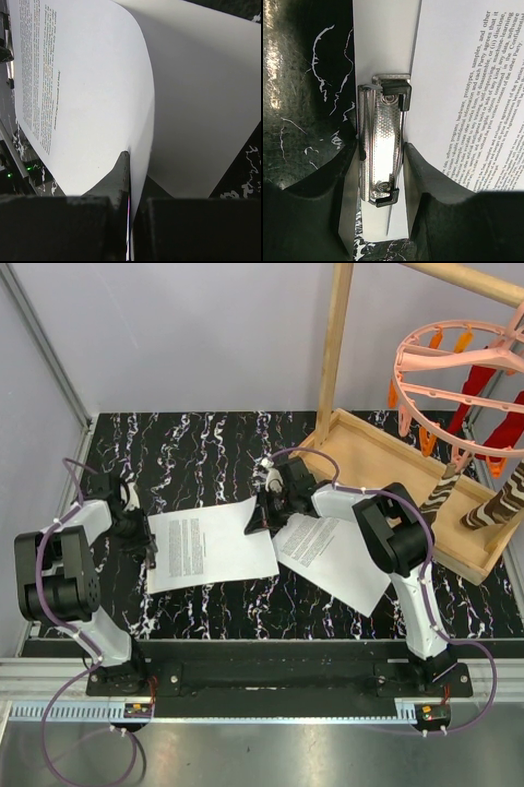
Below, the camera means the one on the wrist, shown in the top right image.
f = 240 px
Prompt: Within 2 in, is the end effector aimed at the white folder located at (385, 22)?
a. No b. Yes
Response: a

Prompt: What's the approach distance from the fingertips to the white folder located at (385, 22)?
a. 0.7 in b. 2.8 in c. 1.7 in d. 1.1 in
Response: d

